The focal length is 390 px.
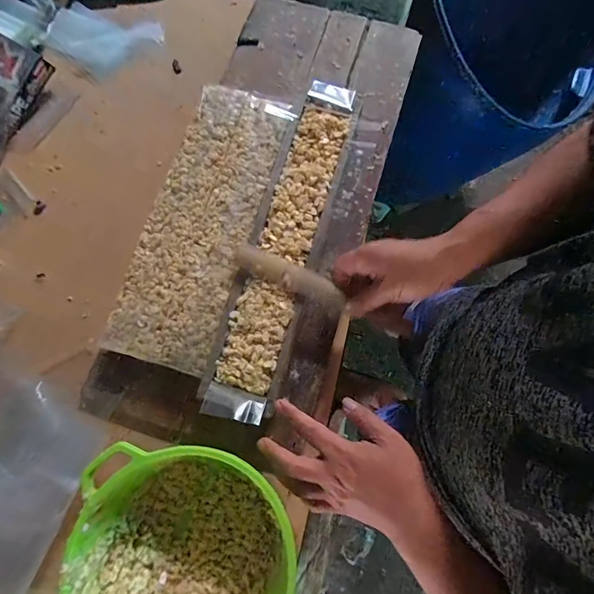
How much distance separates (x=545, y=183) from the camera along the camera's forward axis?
34.8cm

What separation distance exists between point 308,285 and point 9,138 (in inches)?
18.71

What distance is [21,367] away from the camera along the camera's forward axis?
0.476 meters

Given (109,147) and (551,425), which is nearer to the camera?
(551,425)

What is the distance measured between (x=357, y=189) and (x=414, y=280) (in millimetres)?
189

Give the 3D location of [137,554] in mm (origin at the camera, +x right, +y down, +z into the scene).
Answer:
(-168, 271, 408)

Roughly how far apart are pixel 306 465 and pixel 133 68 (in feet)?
2.002

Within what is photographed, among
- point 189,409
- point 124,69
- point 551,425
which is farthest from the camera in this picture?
point 124,69

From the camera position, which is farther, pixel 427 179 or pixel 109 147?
pixel 427 179

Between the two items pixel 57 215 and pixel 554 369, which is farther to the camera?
pixel 57 215

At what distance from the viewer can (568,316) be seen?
25.2 cm

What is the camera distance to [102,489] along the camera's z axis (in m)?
0.368

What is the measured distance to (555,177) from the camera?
1.126 ft

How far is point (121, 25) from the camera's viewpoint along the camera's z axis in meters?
0.599

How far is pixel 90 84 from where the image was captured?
1.896ft

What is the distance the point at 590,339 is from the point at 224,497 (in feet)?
1.275

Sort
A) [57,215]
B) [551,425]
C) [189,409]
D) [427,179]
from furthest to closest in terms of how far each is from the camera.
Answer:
[427,179] > [57,215] > [189,409] > [551,425]

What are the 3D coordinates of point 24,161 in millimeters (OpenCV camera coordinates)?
(-382, -190, 542)

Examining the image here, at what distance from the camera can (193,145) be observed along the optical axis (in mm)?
502

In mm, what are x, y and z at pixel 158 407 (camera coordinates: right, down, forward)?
(-168, 133, 468)

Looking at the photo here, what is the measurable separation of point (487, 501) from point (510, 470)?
0.047 metres

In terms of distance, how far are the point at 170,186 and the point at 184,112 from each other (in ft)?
0.490

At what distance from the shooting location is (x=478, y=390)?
31.1cm
